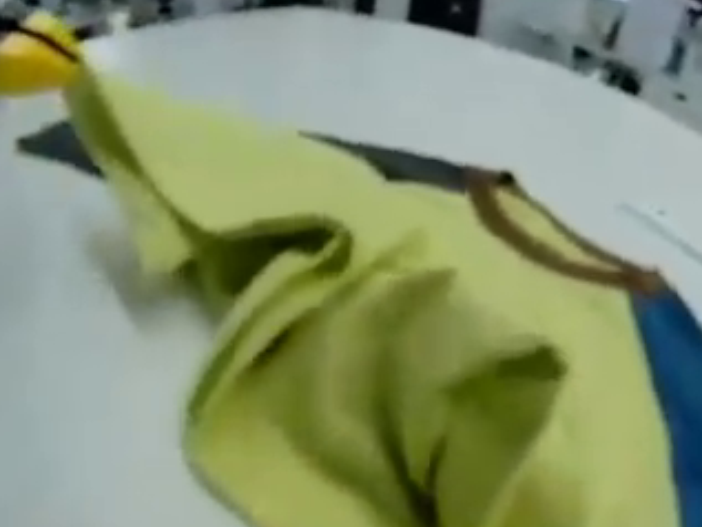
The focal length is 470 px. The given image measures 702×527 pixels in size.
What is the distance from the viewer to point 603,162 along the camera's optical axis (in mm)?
402

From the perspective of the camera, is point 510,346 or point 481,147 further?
point 481,147

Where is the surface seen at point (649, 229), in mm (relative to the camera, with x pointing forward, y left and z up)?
(297, -221, 35)

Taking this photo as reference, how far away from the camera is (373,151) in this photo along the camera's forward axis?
34.5 centimetres

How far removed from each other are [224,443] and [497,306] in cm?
13.0

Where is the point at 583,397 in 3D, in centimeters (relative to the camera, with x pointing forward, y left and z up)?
(16.0, -9.1, -5.0)

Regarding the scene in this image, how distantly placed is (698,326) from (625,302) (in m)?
0.049

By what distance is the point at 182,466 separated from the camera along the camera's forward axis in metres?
0.132

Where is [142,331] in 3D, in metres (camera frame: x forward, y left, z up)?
(0.181, 0.088, -0.025)

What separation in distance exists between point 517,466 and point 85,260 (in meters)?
0.231

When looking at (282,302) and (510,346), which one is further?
(282,302)

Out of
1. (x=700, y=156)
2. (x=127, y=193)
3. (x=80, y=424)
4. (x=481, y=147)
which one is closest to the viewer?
(x=80, y=424)

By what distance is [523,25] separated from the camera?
2.421 metres

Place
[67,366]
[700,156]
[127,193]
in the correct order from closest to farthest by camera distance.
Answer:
[67,366], [127,193], [700,156]

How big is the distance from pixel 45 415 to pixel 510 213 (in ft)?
0.868

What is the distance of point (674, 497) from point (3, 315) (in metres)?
0.307

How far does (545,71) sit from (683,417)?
2.742ft

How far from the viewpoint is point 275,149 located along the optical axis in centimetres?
20.0

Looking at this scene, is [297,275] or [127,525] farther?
[297,275]

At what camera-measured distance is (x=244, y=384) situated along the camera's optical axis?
0.495 ft

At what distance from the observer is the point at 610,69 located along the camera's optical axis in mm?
2540

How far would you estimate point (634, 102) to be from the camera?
29.19 inches

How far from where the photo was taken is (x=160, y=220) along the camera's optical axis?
0.192 meters
